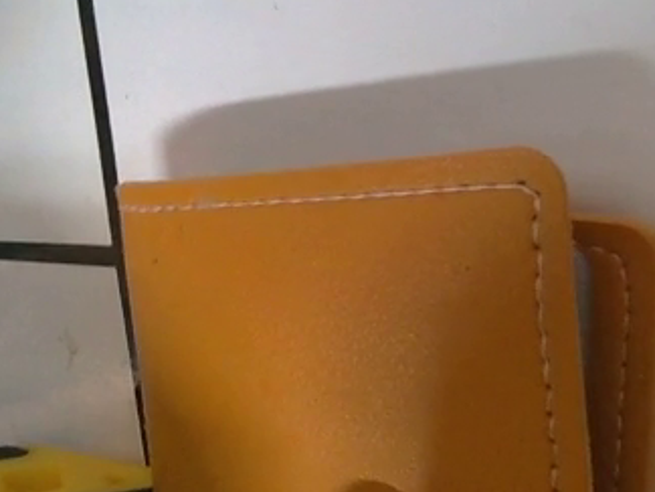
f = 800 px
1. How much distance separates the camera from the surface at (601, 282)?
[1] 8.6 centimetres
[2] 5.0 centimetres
1
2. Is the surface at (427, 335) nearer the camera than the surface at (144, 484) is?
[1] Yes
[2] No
1
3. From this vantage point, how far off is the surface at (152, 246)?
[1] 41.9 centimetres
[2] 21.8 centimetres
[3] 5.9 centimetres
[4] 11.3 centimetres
4
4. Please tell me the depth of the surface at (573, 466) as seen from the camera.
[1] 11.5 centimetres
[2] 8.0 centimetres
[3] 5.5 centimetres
2
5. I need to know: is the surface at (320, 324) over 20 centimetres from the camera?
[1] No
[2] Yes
1
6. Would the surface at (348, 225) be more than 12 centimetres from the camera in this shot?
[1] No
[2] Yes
1
